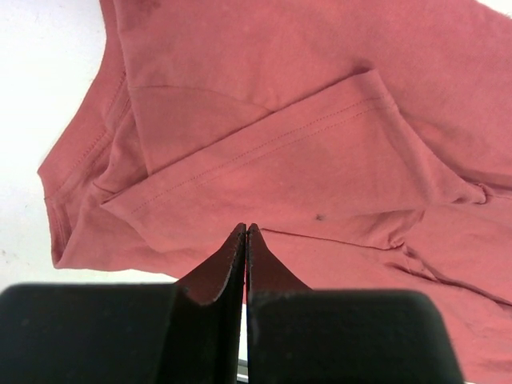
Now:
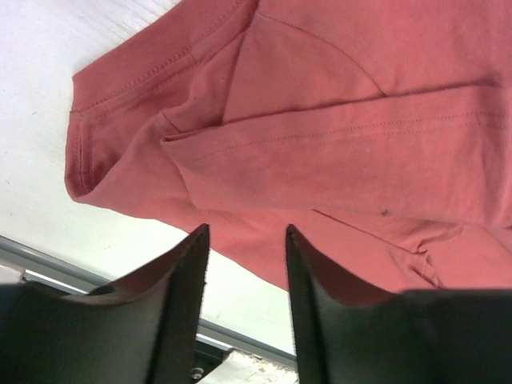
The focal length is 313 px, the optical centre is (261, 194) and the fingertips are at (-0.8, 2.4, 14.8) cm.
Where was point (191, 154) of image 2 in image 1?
[127, 209]
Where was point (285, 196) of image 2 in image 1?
[218, 224]
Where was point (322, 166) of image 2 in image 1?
[242, 190]
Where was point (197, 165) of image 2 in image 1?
[134, 216]
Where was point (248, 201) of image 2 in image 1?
[190, 236]
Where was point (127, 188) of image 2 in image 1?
[90, 248]
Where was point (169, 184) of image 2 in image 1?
[127, 237]
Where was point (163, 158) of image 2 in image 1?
[112, 217]
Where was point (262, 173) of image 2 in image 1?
[192, 209]
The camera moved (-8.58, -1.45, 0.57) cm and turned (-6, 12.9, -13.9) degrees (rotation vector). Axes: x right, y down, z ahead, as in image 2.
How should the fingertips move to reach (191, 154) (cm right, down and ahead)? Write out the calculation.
Match in image 1: (127, 209)
Lens distortion: small
Without the rotation = (127, 209) rotated by (6, -12.9, 13.9) degrees = (37, 129)
Parallax in x = 37 - 191 = -154 px
Pixels from centre = 37 - 261 = -224 px
Depth = (focal length · move right - pixels from centre · move ahead) / parallax = (313 · (-8.58) - (-224) · 0.57) / (-154) = (-2685.54 - (-127.68)) / (-154) = -2557.86 / (-154) = 16.6 cm
Right of the camera = (x - centre x) · depth / focal length = (191 - 261) · 16.6 / 313 = -3.7 cm
Down from the camera = (y - centre y) · depth / focal length = (154 - 194) · 16.6 / 313 = -2.1 cm
From the fingertips = (right, down, depth) - fingertips = (-3.7, -2.1, 16.6) - (-0.8, 2.4, 14.8) = (-2.9, -4.5, 1.8) cm
If I closed now, would that point be between the fingertips? no
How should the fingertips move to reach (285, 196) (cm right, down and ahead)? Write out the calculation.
Match in image 1: (218, 224)
Lens distortion: small
Without the rotation = (218, 224) rotated by (6, -12.9, 13.9) degrees = (141, 171)
Parallax in x = 141 - 285 = -144 px
Pixels from centre = 141 - 261 = -120 px
Depth = (focal length · move right - pixels from centre · move ahead) / parallax = (313 · (-8.58) - (-120) · 0.57) / (-144) = (-2685.54 - (-68.4)) / (-144) = -2617.14 / (-144) = 18.2 cm
Right of the camera = (x - centre x) · depth / focal length = (285 - 261) · 18.2 / 313 = 1.4 cm
Down from the camera = (y - centre y) · depth / focal length = (196 - 194) · 18.2 / 313 = 0.1 cm
From the fingertips = (right, down, depth) - fingertips = (1.4, 0.1, 18.2) - (-0.8, 2.4, 14.8) = (2.2, -2.3, 3.4) cm
If I closed now, would that point be between the fingertips? no
